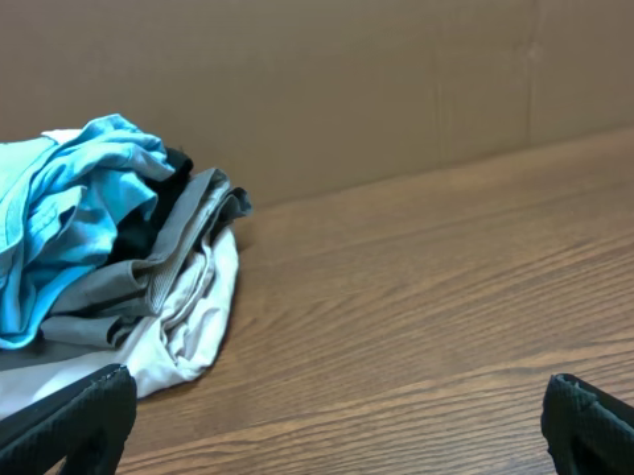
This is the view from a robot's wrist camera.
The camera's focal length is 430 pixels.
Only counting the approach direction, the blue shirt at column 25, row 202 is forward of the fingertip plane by 19.5 cm.
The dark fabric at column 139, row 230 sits 31.8 cm from the gripper's fingertips.
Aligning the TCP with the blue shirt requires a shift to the left.
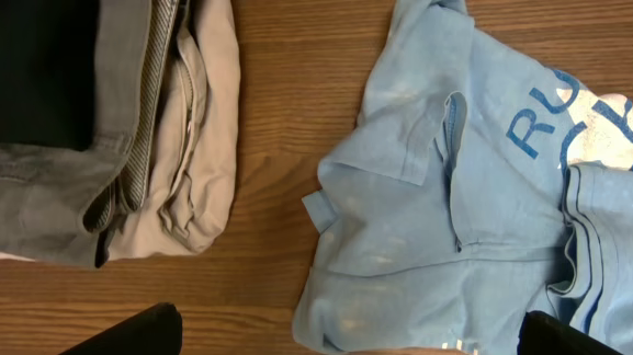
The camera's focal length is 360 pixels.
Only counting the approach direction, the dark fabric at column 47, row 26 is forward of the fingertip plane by 12.0 cm.
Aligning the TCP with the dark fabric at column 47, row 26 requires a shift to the left.
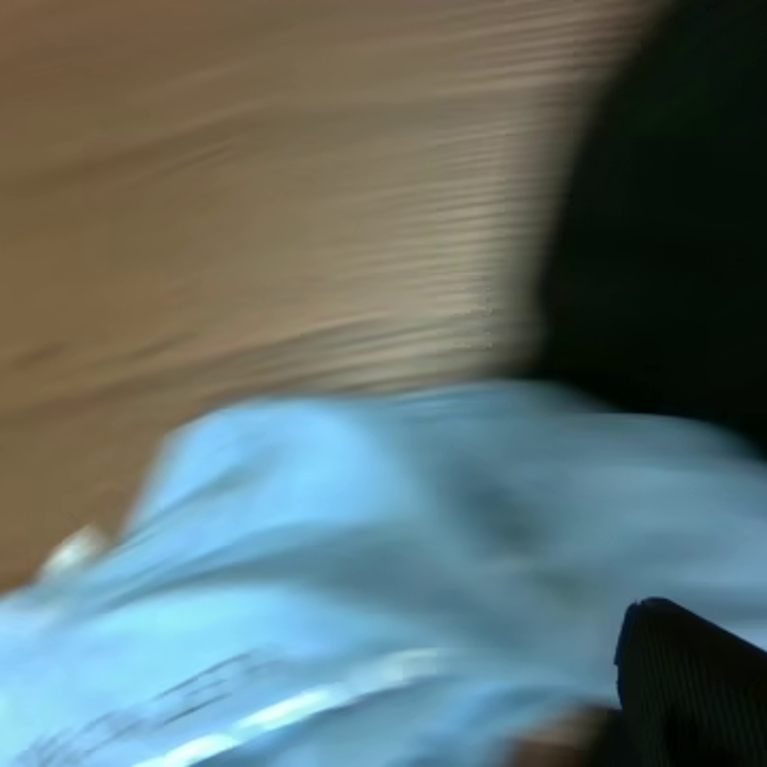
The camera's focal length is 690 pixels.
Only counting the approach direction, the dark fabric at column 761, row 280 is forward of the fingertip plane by 18.6 cm.
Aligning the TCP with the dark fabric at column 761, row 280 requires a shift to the right.
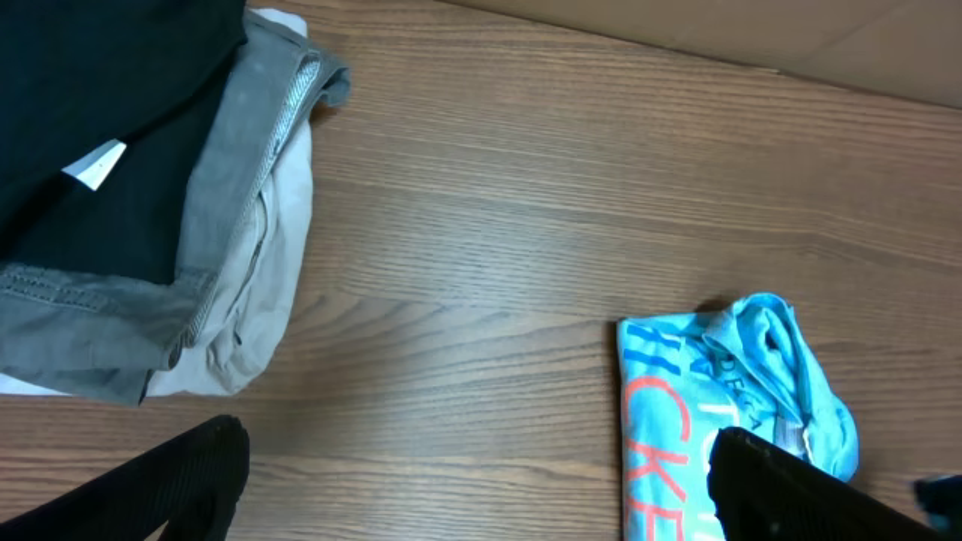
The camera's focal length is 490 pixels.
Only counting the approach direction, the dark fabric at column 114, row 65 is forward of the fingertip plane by 17.3 cm.
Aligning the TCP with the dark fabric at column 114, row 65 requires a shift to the left.
